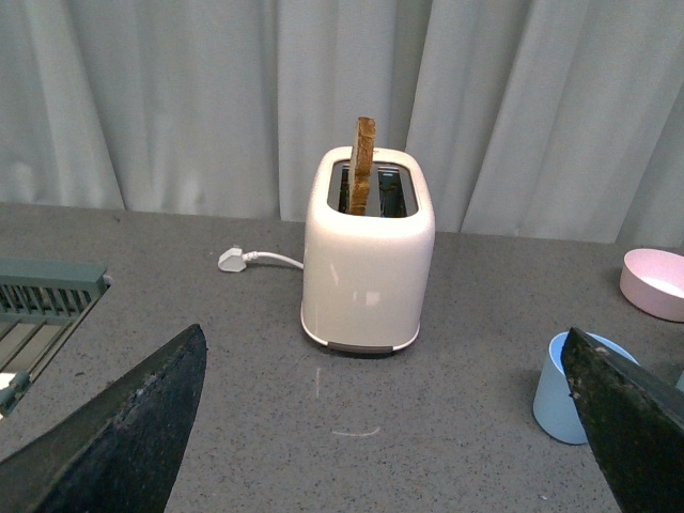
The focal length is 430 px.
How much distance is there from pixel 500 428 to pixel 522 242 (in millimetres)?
388

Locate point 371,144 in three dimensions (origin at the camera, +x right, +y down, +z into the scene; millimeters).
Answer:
(27, -106, 383)

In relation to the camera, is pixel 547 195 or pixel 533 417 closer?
pixel 533 417

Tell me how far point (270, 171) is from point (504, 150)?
0.363 m

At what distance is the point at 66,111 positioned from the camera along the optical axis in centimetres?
63.8

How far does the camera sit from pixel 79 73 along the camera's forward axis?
23.79 inches

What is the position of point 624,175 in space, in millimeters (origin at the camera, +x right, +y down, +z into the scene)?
(434, -133, 647)

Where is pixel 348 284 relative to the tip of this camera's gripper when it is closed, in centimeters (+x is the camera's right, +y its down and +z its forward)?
(-0.3, 0.3, 31.3)

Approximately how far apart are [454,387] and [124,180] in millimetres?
619

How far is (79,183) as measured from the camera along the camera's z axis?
710 millimetres

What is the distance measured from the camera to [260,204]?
72.5cm

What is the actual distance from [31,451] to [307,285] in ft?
1.256

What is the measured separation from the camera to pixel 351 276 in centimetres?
41.0

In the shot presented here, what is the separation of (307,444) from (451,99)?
0.486m

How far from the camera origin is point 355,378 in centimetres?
44.7

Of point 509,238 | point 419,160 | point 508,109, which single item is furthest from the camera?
point 509,238

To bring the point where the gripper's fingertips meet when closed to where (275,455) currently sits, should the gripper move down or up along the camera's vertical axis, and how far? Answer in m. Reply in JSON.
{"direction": "down", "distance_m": 0.150}

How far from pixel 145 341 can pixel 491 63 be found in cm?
57.0

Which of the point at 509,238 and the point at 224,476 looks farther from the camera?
the point at 509,238

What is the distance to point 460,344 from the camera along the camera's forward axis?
499 millimetres

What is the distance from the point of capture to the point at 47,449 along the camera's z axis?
6.2 centimetres

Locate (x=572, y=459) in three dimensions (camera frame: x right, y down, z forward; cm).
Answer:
(21.0, 17.8, 38.4)

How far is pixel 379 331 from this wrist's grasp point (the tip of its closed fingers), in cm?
35.0

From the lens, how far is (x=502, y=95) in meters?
0.602

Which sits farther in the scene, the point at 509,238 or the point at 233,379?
the point at 509,238

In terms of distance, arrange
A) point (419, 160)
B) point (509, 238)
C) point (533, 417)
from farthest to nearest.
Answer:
point (509, 238) → point (419, 160) → point (533, 417)

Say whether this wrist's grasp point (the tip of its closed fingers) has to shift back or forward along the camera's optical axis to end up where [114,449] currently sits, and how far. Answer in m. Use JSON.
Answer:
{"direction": "back", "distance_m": 0.036}
